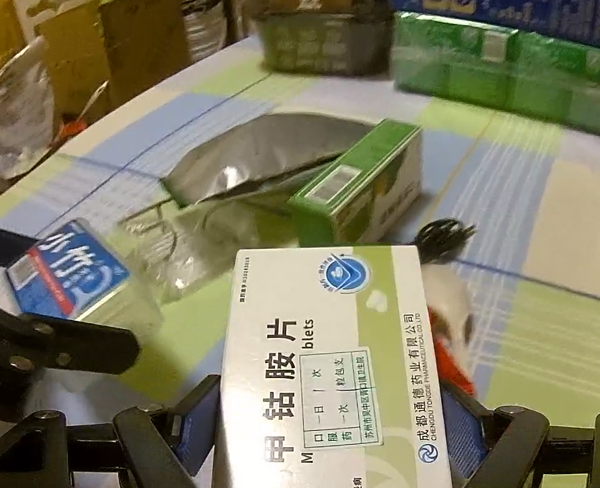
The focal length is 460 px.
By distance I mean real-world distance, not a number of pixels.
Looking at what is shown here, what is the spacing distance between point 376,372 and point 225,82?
1.715 feet

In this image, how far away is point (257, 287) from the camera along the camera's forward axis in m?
0.16

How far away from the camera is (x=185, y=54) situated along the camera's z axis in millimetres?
1408

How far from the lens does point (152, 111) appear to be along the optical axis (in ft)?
1.75

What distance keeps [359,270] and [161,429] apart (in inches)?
3.41

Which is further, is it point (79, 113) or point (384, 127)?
point (79, 113)

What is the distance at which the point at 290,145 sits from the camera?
324mm

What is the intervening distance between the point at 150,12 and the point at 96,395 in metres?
1.25

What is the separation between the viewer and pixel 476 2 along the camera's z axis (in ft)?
1.34

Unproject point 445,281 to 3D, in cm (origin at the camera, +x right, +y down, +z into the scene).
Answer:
(8.7, 2.2, 27.2)

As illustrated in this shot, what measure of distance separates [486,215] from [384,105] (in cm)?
20.7

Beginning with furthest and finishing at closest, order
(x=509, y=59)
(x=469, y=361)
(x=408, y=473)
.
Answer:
1. (x=509, y=59)
2. (x=469, y=361)
3. (x=408, y=473)

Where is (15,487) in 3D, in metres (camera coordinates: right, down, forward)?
(-0.044, 0.036, 0.056)

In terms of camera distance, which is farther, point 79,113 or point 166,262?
point 79,113

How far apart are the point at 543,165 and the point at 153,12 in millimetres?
1198

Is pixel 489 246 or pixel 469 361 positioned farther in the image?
pixel 489 246

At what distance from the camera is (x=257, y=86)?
558 millimetres

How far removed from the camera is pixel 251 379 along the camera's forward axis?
13.4 cm

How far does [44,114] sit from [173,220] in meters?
1.00

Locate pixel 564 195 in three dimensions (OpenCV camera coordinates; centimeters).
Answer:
(21.3, -4.2, 33.8)

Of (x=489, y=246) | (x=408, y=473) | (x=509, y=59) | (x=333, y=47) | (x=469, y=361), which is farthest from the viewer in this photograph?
(x=333, y=47)

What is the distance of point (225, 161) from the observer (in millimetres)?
307

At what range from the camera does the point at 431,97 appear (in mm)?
495
